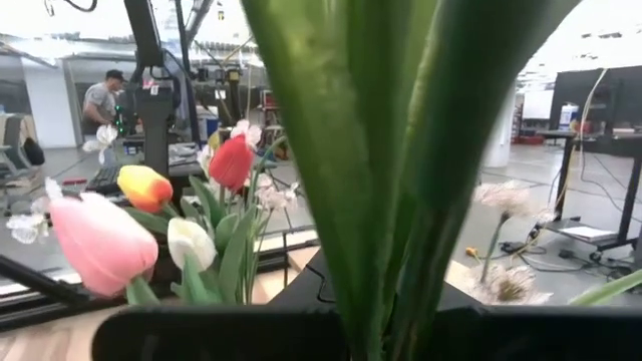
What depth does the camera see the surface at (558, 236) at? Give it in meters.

roughly 2.964m

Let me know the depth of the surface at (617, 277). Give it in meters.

roughly 2.306m

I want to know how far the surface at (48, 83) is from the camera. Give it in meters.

roughly 3.949m

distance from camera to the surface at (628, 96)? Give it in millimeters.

roughly 2461mm

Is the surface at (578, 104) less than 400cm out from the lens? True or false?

true

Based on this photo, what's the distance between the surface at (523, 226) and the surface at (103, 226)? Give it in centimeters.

roughly 381.5cm

